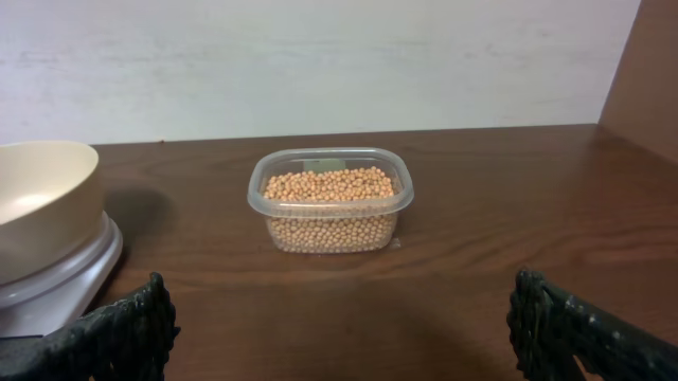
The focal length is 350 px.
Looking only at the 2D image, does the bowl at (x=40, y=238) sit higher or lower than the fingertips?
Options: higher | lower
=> higher
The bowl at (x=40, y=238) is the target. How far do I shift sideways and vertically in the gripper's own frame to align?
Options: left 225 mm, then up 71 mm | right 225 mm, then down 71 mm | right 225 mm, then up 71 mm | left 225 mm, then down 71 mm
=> left 225 mm, then down 71 mm
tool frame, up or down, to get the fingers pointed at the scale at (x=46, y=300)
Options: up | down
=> down
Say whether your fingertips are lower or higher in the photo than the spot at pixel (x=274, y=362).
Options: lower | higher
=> higher
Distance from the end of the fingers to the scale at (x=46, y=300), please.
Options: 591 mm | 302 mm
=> 302 mm
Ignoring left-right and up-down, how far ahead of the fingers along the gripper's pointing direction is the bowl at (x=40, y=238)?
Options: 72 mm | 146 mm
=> 146 mm
